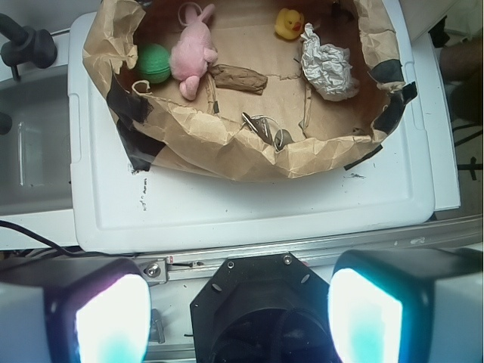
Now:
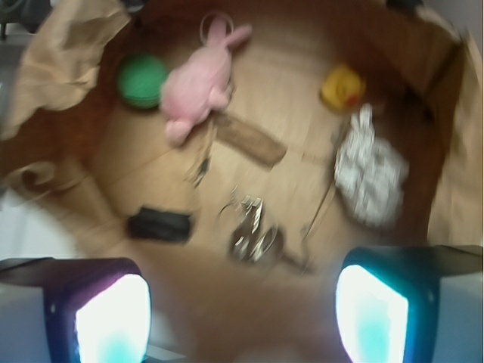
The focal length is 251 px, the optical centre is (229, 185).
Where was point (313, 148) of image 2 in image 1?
[285, 69]
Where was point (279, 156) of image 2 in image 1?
[264, 82]
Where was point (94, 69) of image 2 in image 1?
[135, 46]
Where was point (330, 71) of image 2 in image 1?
[276, 16]
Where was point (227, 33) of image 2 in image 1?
[198, 15]
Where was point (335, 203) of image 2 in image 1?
[314, 98]
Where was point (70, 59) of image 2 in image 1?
[119, 43]
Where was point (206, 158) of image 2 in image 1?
[215, 101]
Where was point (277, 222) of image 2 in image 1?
[280, 127]
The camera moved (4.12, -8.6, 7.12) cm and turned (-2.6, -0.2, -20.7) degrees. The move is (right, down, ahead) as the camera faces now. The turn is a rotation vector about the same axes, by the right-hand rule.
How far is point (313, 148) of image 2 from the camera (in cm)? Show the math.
Same point in image 1: (285, 69)
Lens distortion: small
With the camera's turn undone = (285, 69) rotated by (2.6, 0.2, 20.7) degrees = (327, 83)
Shift in y = 83 - 148 = -65 px
Pixels from centre = 83 - 185 = -102 px
Depth = (focal length * move down - pixels from centre * move ahead) / shift = (251 * (-8.6) - (-102) * 7.12) / (-65) = (-2158.6 - (-726.24)) / (-65) = -1432.36 / (-65) = 22.0 cm
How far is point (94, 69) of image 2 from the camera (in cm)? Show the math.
Same point in image 1: (135, 46)
Lens distortion: too large to triangulate
Depth ~ 13.0 cm
